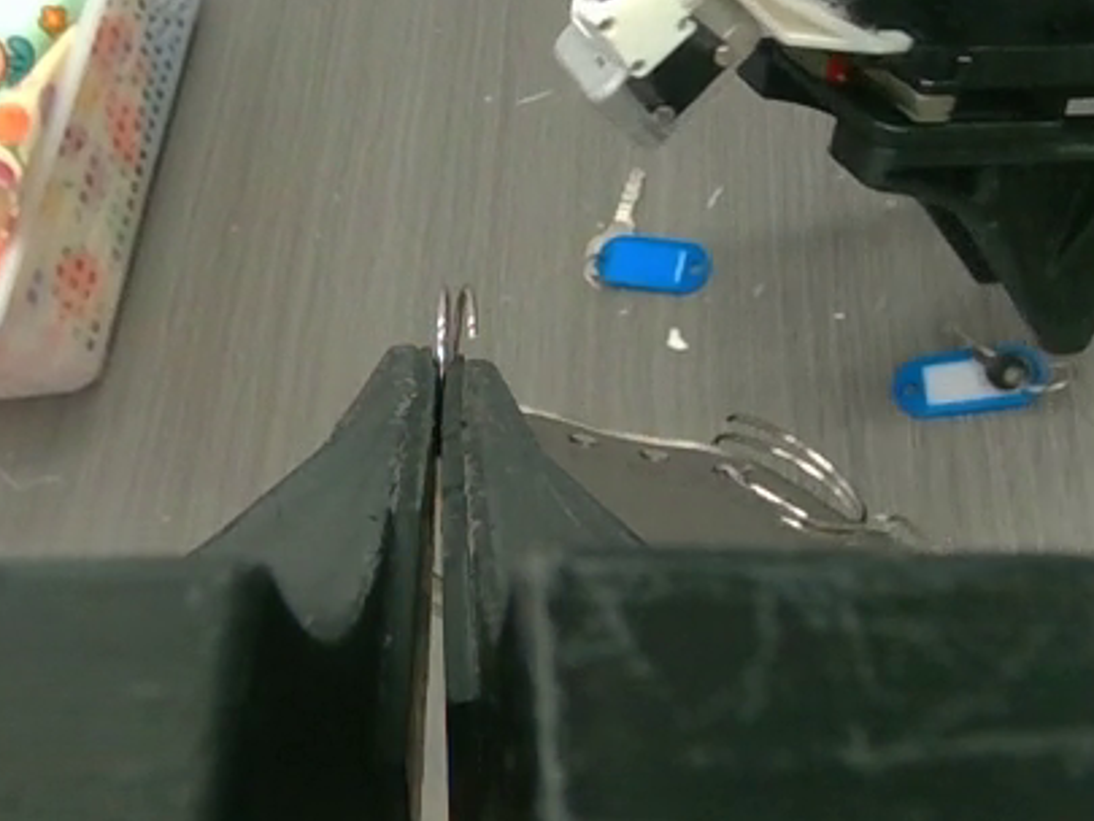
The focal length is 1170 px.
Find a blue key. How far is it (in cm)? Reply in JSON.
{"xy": [657, 266], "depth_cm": 47.7}
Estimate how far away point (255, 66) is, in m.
0.677
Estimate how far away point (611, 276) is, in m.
0.486
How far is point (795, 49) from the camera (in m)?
0.307
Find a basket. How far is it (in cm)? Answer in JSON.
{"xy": [36, 338], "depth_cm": 55.7}
